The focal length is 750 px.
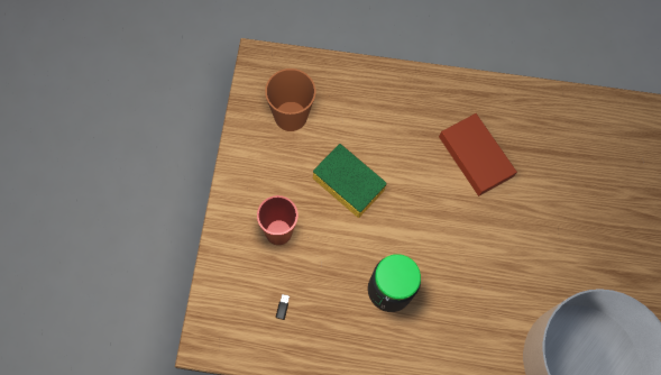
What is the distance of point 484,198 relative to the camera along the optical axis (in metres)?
1.350

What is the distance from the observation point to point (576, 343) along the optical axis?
1.270m

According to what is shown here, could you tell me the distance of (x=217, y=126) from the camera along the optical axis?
2.394 meters

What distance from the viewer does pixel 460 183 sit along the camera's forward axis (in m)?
1.357

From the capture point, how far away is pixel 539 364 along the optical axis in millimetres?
1174

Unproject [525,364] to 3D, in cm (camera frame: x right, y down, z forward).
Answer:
(32.0, 29.0, 124.6)

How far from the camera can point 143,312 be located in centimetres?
219.1

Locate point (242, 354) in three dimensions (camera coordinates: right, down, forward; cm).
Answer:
(-14.6, 27.6, 124.2)

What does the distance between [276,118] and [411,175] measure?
0.868 feet

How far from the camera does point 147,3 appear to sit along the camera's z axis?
2530 millimetres

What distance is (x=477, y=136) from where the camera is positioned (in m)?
1.358

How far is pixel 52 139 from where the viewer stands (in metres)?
2.354

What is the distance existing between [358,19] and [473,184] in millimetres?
1336

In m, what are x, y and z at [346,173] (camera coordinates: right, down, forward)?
(0.027, -0.025, 1.311)

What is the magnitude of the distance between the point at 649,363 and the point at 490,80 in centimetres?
56.5

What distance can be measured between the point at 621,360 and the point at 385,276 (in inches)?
16.92
